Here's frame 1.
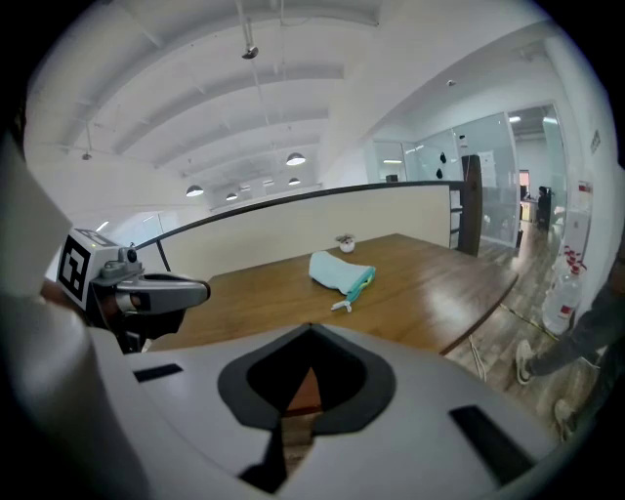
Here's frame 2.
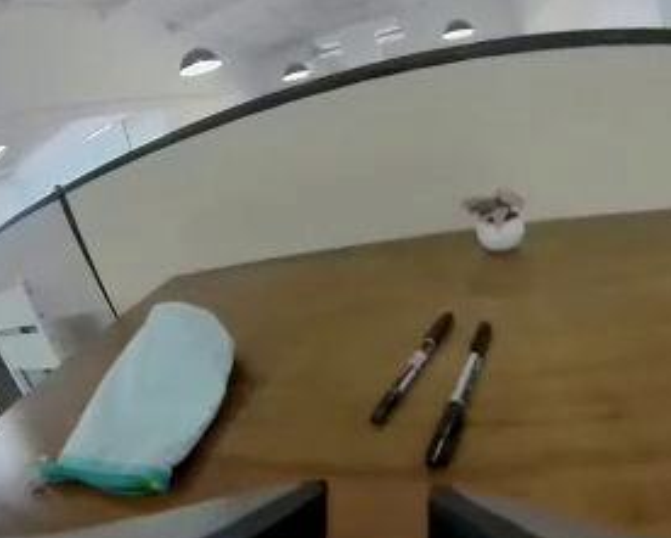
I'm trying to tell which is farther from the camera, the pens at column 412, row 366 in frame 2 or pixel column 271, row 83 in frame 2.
pixel column 271, row 83 in frame 2

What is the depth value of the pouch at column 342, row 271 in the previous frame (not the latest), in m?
0.38

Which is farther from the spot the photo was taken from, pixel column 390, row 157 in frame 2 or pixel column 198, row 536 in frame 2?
pixel column 390, row 157 in frame 2

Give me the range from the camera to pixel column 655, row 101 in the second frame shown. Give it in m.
0.40

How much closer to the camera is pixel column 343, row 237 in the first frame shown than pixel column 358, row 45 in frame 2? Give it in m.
4.32

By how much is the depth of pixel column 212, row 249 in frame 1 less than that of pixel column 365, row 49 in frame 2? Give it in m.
4.31

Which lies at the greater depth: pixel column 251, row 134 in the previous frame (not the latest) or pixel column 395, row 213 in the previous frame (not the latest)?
pixel column 251, row 134 in the previous frame (not the latest)

